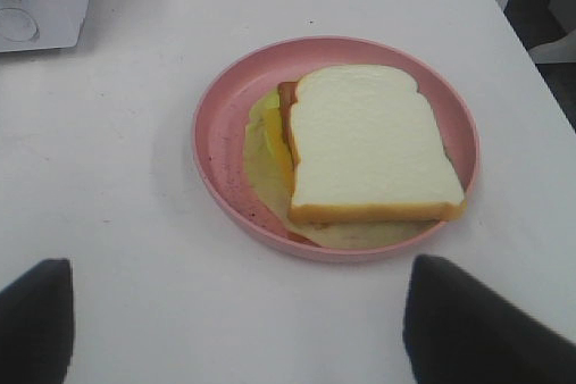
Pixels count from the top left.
<question>The sandwich seen at x=365, y=143 on the left side of the tool? (Y/N)</question>
<answer>N.</answer>
<question>Distance from the jaw tips to the sandwich seen at x=365, y=143 along the approach axis? A rough figure will do.</question>
<answer>Approx. 260 mm.</answer>
